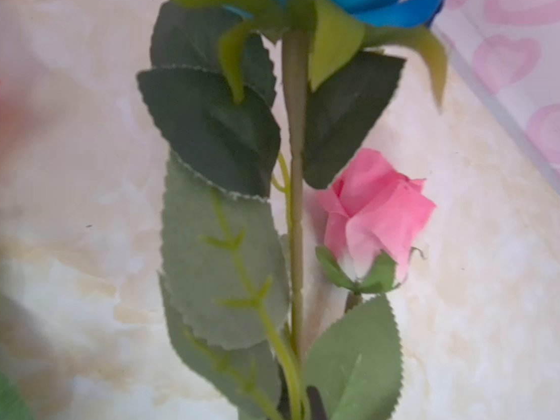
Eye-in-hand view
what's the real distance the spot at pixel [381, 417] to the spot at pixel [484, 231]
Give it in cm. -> It's about 14.6 cm.
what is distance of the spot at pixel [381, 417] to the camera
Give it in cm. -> I'd estimate 14.0 cm.
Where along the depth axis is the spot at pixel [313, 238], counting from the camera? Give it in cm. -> I'd estimate 17.6 cm.
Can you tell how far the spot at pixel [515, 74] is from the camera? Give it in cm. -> I'd estimate 24.6 cm.
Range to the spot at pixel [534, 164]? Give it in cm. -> I'd say 25.3 cm.
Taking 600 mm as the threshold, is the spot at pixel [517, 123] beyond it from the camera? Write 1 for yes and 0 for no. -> 0
